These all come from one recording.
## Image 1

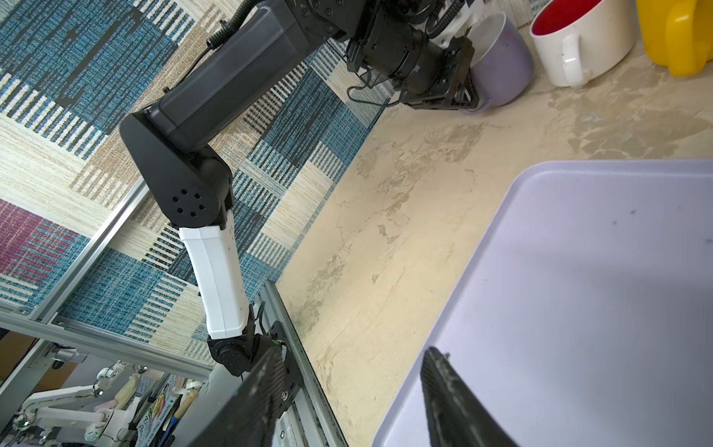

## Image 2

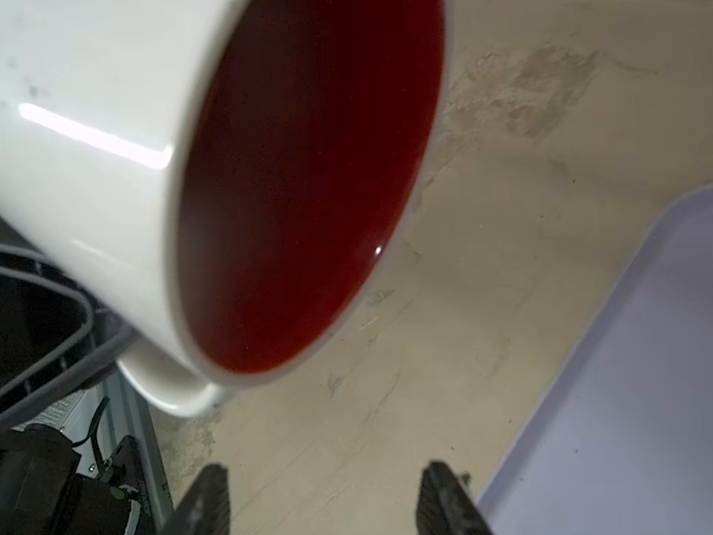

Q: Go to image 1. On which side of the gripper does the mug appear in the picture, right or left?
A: right
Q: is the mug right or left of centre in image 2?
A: left
